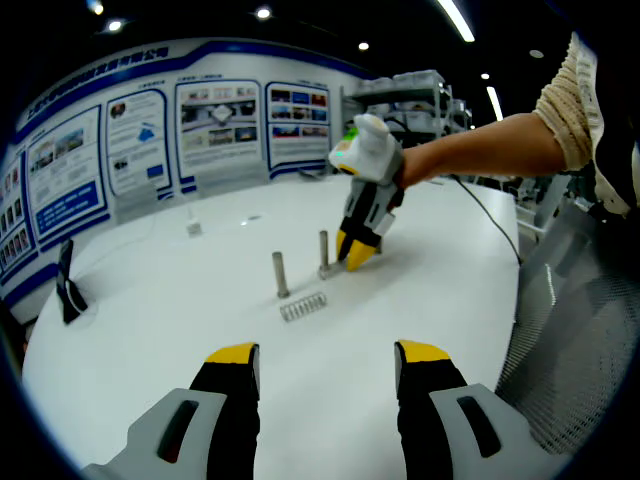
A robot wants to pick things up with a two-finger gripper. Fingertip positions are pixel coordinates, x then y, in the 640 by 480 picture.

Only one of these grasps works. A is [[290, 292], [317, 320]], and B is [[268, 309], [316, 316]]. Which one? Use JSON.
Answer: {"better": "B", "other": "blocked"}

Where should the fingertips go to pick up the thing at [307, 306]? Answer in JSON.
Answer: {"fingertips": [[296, 298], [312, 311]]}

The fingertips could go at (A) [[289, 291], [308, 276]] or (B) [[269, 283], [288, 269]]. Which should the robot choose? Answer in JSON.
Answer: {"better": "B", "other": "misses"}

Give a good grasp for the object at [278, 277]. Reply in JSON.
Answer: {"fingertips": [[270, 267], [292, 286]]}

